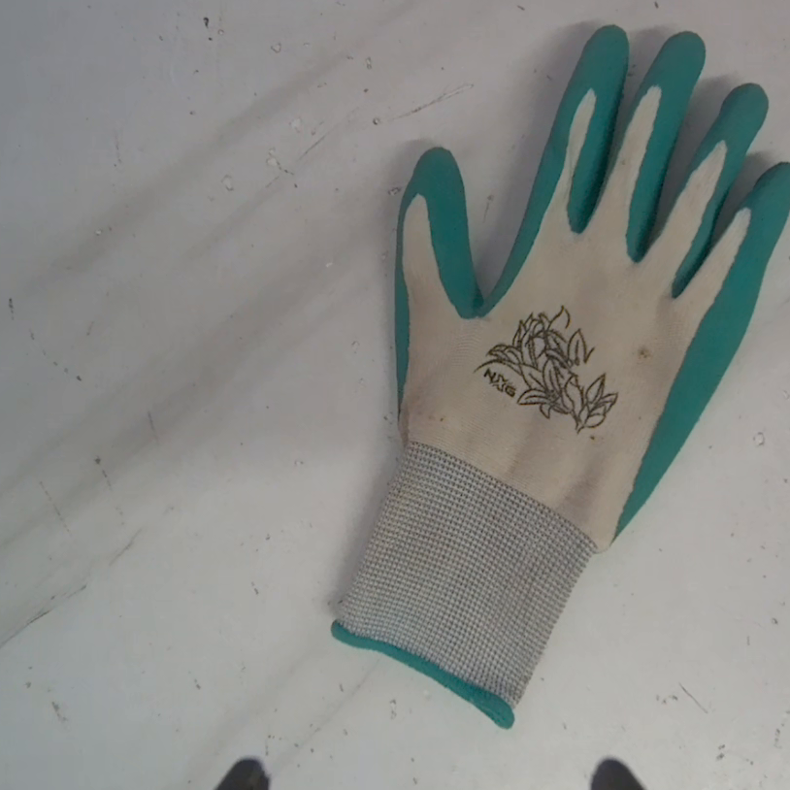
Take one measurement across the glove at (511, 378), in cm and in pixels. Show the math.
Real size ≈ 22.5 cm
Edges: (367, 648), (695, 35)
Apparent size = √((695 - 367)² + (648 - 35)²) = 695 px
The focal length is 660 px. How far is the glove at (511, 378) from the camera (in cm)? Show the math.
Distance from the camera = focal length × real size / apparent size = 660 × 22.5 / 695 = 21.4 cm
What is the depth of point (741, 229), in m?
0.214
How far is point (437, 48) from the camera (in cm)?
24.9
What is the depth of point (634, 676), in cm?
22.9
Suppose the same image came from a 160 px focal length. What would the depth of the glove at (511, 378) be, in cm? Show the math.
Distance from the camera = focal length × real size / apparent size = 160 × 22.5 / 695 = 5.2 cm
